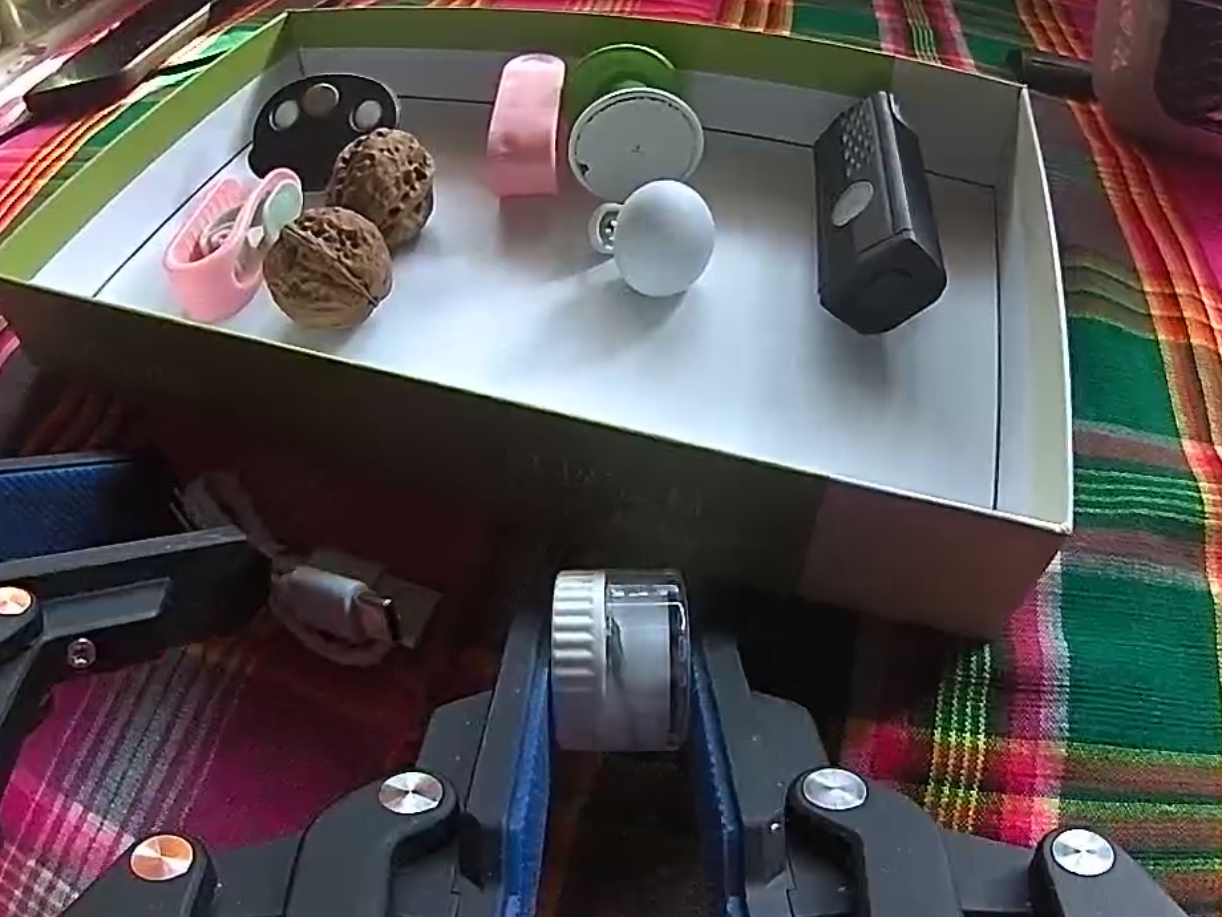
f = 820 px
### What are the coordinates, in cm, of the small white jar in a camera-centered frame with axes x right, y down, z forward?
(0.1, 3.0, 10.4)

### Estimate the offset from the camera to the black remote in cm, expressed along x right, y down, z forward.
(5.7, -4.5, 16.5)

